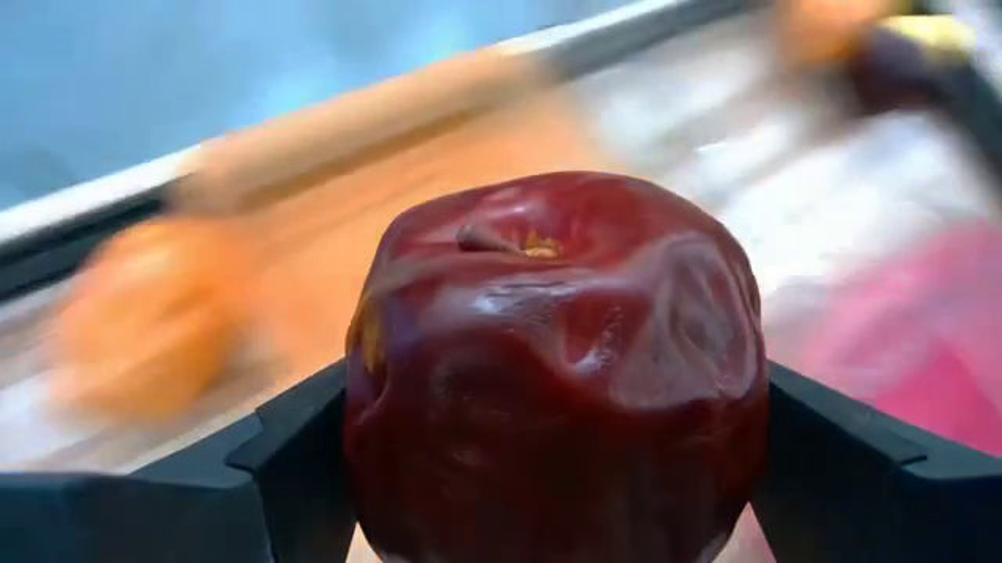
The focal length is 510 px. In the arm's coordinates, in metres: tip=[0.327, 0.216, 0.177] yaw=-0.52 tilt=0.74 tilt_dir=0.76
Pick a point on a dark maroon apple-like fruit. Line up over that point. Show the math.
Dark maroon apple-like fruit: at (556, 376)
Where the gripper would land: (551, 374)
Offset right in the image ≈ -0.016 m
Offset up in the image ≈ -0.009 m
Image right, in the arm's axes = (cos(yaw), sin(yaw)) = (cos(-0.52), sin(-0.52)) = (0.868, -0.497)
Image up, in the arm's axes = (-sin(yaw), cos(yaw)) = (0.497, 0.868)
Move = offset right × image right + offset up × image up = -0.016 × (0.868, -0.497) + (-0.009) × (0.497, 0.868) = (-0.018, 0.000) m
Goal = tip + move = (0.327, 0.216) + (-0.018, 0.000) = (0.309, 0.216) m
Distance to move = √((-0.018)² + 0.000²) = 0.018 m
Lined up before moving (within 0.02 m)? 0.018 < 0.02, so yes
